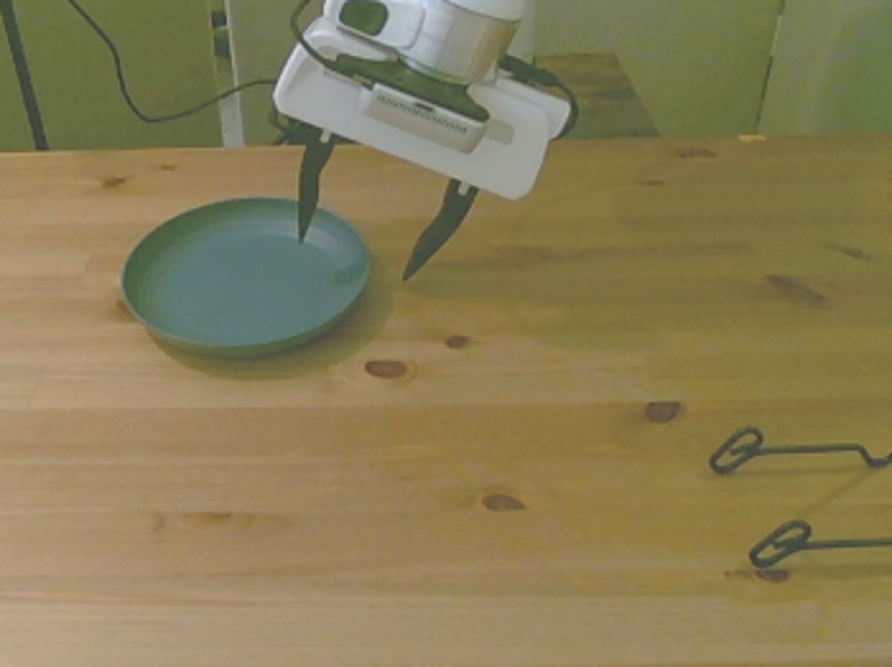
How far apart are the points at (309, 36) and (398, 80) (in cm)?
7.0
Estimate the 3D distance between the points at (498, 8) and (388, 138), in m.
0.125
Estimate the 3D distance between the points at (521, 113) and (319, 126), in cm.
14.5
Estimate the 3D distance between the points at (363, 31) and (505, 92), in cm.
10.9
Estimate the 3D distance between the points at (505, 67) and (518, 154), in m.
0.062
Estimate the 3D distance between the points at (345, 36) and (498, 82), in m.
0.113
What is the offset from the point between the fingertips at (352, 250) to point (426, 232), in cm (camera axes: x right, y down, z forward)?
5.6, -1.4, -2.8
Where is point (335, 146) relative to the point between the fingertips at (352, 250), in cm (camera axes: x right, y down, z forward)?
-1.4, -7.9, -4.9
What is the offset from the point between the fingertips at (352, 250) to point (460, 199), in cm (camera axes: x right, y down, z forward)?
7.9, -3.9, -4.4
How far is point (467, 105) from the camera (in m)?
0.694
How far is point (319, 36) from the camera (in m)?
0.677
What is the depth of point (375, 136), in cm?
71.1
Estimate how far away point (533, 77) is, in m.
0.690
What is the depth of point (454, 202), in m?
0.733
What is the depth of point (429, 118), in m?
0.700
